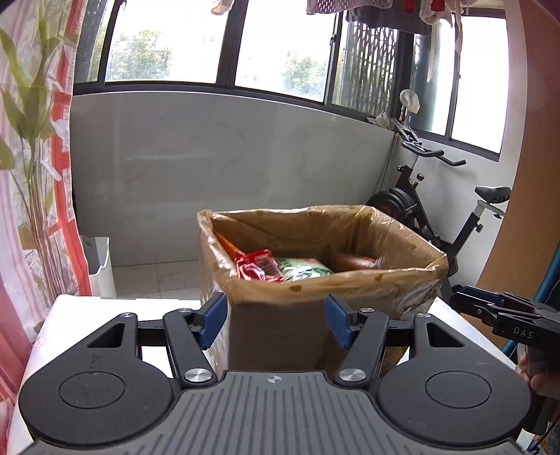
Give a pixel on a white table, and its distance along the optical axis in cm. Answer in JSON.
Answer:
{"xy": [105, 304], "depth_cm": 43.7}

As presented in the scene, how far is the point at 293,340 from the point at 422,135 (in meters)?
2.136

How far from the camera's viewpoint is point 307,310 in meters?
0.219

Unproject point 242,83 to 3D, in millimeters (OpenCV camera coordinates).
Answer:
(-200, -932, 1393)

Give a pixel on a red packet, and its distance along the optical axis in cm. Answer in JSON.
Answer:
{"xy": [255, 266], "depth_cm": 30.9}

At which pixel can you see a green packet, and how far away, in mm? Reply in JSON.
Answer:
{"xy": [304, 269], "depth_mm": 346}

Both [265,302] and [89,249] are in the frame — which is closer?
[265,302]

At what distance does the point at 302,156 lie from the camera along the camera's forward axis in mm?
1628

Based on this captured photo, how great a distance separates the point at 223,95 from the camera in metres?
1.249

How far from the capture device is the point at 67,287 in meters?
0.510

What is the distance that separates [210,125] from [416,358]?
4.713ft

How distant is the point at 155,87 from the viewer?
1144 mm

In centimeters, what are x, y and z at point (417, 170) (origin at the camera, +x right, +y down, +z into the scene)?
(109.0, -51.2, 174.9)

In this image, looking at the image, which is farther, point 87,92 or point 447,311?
point 87,92

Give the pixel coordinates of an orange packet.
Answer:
[227, 246]

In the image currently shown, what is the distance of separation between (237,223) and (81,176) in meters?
1.213

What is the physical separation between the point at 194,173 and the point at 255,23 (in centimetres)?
103.5

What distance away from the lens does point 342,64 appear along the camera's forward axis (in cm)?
162.6

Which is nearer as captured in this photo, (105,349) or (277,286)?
(105,349)

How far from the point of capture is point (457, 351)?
0.198ft

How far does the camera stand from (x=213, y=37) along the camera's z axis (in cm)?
117.7
